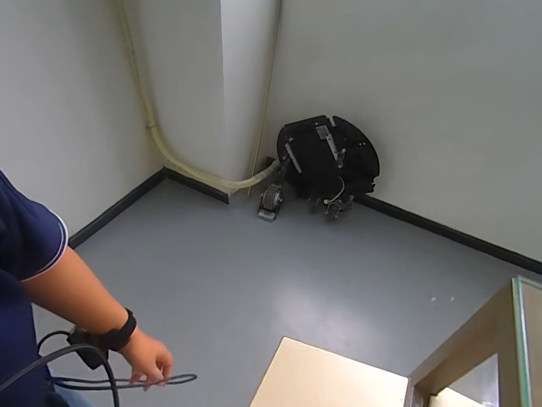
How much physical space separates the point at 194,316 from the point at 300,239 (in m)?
0.68

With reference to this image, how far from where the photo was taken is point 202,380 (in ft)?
4.25

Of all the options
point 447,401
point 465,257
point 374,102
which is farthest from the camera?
point 465,257

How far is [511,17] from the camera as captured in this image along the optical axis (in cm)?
113.8

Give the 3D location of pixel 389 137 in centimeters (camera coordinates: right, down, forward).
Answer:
(62.5, -34.6, 169.0)

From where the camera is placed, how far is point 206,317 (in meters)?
1.54

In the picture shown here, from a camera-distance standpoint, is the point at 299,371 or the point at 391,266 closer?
the point at 299,371

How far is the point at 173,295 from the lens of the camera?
164.4 centimetres

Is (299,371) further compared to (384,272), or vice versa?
(384,272)

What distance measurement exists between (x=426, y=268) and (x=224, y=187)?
1.15 meters

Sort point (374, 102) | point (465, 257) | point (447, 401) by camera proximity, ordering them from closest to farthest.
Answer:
1. point (447, 401)
2. point (374, 102)
3. point (465, 257)

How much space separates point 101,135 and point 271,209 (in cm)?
107.0

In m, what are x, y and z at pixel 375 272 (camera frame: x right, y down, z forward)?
(0.534, 0.352, 1.636)

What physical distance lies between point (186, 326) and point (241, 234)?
0.57 m

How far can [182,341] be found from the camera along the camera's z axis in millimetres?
1424

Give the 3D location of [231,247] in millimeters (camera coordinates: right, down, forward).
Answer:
(-221, 248, 1808)

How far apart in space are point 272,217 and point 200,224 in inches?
17.19

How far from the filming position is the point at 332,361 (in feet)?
1.98

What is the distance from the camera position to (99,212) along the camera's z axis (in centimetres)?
192.3

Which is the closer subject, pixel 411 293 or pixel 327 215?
pixel 411 293

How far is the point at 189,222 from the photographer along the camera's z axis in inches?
75.03

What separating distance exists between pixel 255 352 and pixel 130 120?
4.516 ft

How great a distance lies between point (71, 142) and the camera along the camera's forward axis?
5.997ft
